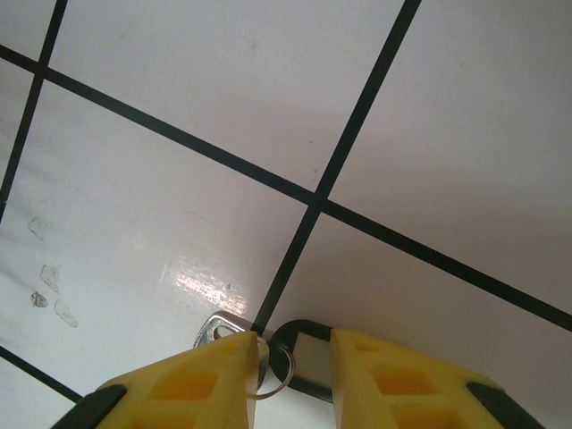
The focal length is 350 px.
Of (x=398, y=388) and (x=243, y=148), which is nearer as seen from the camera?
(x=398, y=388)

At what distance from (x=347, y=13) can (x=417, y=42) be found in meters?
0.020

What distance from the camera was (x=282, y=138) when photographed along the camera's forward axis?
10.0 cm

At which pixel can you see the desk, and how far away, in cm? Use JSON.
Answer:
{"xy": [402, 135], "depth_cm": 9.4}

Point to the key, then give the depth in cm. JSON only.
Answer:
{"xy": [299, 325], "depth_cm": 10.4}

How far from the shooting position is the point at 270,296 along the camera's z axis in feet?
0.348

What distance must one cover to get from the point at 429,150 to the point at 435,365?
5.3 centimetres

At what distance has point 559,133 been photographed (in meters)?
0.087

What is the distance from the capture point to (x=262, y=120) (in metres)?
0.101

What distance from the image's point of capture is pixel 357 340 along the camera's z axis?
0.082 metres

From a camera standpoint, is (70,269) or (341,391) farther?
(70,269)

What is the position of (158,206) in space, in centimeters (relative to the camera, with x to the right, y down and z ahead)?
(-4.0, -0.4, 11.0)

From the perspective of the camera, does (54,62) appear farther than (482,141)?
Yes

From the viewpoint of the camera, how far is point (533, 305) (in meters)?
0.092

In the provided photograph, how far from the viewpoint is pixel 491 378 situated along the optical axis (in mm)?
96

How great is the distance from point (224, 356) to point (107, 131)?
80 millimetres

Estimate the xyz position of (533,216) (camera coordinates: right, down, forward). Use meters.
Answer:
(0.063, 0.000, 0.090)

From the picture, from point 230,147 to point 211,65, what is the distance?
0.080 ft

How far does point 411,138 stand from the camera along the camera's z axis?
0.307 feet
